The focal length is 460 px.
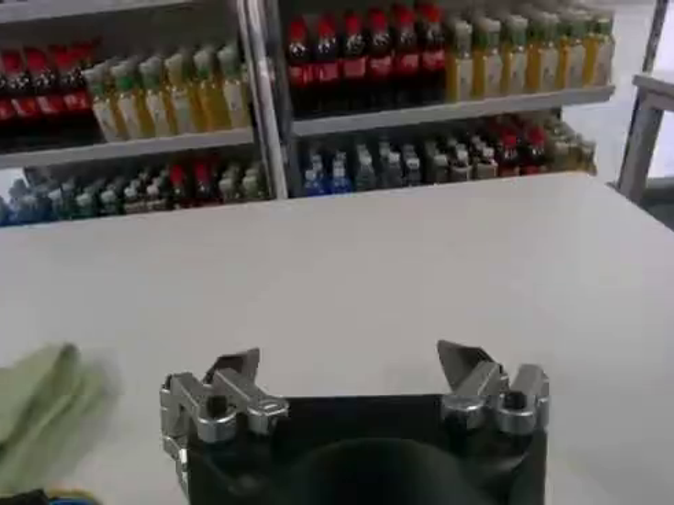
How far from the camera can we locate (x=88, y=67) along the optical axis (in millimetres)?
1257

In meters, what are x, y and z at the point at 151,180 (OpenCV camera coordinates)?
(-0.593, -0.230, 1.462)

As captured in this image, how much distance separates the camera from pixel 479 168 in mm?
1313

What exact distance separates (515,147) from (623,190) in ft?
1.004

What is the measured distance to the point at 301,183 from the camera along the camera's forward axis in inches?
52.74

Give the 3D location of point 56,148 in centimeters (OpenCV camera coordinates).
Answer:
(-77.3, -28.6, 125.7)

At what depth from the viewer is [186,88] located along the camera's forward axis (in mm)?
1240

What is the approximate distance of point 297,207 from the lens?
23.37 inches

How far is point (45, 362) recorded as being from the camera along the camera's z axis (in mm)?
362

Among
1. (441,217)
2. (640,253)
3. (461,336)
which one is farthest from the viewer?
(441,217)

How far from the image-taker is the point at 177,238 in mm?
549

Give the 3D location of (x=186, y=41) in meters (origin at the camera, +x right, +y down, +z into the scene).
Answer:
(-0.471, -0.657, 1.428)

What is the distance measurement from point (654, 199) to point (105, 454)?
2501 mm

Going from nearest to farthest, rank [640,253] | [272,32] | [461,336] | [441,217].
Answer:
[461,336], [640,253], [441,217], [272,32]

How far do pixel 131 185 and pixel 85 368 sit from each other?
118.2 centimetres

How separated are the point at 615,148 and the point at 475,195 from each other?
1638 mm

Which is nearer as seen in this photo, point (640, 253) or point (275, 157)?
point (640, 253)

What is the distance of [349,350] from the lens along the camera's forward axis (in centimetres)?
34.8

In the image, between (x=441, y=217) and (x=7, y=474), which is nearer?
(x=7, y=474)

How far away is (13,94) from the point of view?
4.028 feet

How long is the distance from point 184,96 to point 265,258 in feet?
3.065

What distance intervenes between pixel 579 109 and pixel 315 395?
1.830m
